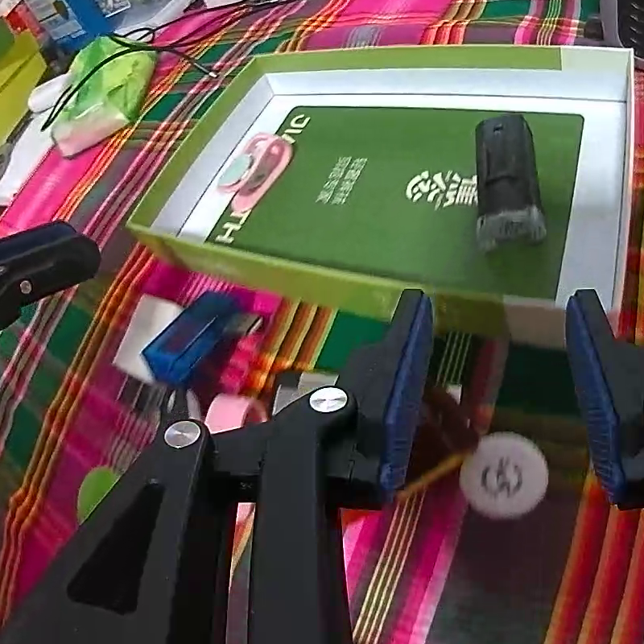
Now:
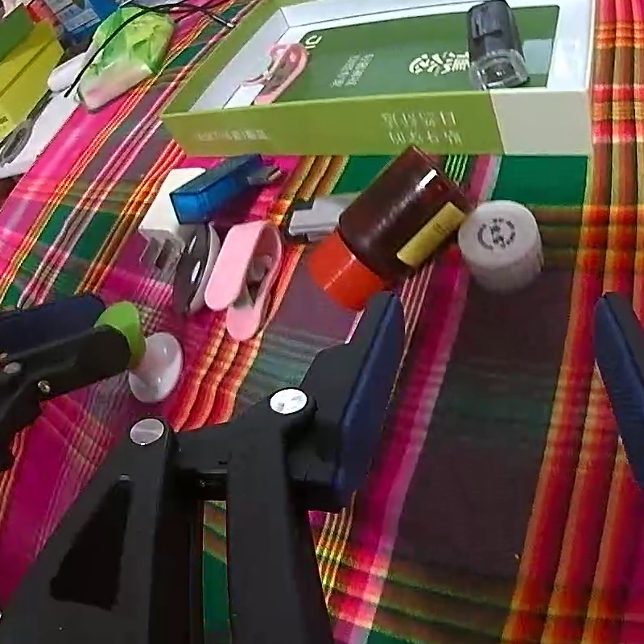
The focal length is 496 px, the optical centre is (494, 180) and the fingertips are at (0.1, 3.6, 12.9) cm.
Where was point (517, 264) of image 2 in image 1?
[525, 518]
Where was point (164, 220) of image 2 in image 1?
[139, 368]
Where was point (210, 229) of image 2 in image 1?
[189, 394]
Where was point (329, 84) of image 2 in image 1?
[315, 197]
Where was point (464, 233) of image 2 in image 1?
[467, 474]
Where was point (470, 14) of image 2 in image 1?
[481, 131]
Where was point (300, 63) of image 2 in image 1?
[284, 158]
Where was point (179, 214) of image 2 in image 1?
[153, 367]
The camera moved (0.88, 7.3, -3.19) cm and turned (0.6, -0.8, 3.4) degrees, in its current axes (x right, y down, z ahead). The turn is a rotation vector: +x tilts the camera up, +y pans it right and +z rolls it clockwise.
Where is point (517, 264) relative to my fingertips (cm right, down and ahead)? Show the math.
Match in image 1: (525, 518)
Lens distortion: too large to triangulate
Estimated depth ≈ 15.5 cm
Right of the camera = (x − centre x) × depth ÷ focal length = (517 − 494) × 15.5 ÷ 496 = 0.7 cm
Down from the camera = (y − centre y) × depth ÷ focal length = (264 − 180) × 15.5 ÷ 496 = 2.6 cm
From the fingertips = (right, down, depth) − fingertips = (0.7, 2.6, 15.5) − (0.1, 3.6, 12.9) = (0.6, -1.0, 2.6) cm
Is that point where the fingertips would close? no
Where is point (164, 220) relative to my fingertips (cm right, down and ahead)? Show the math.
Match in image 1: (139, 368)
Lens distortion: too large to triangulate
Estimated depth ≈ 20.0 cm
Right of the camera ≈ -15.9 cm
Down from the camera ≈ 1.9 cm
From the fingertips = (right, down, depth) − fingertips = (-15.9, 1.9, 20.0) − (0.1, 3.6, 12.9) = (-16.0, -1.7, 7.1) cm
Is that point where the fingertips would close? no
